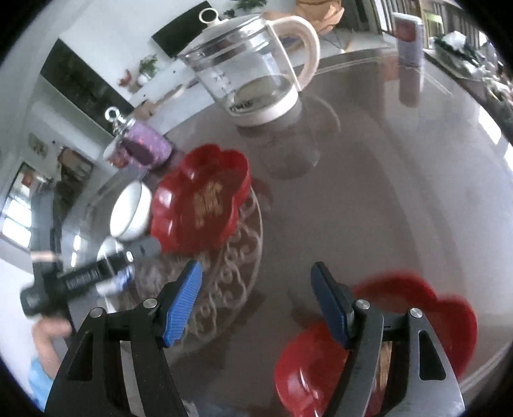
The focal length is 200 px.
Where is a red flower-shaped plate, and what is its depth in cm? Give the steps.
Position in the image: (196, 201)
Endpoints: (179, 253), (218, 146)
Span in pixels = √((218 − 179)² + (253 − 146)²) = 114 px
Physical span ≈ 17.1 cm
Depth = focal length × physical span ÷ span in pixels = 200 × 17.1 ÷ 114 = 30.0 cm
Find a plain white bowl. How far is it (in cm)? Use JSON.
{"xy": [125, 210], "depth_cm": 35.2}
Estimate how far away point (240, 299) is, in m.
0.214
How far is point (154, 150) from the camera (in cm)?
37.8
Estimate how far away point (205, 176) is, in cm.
31.6
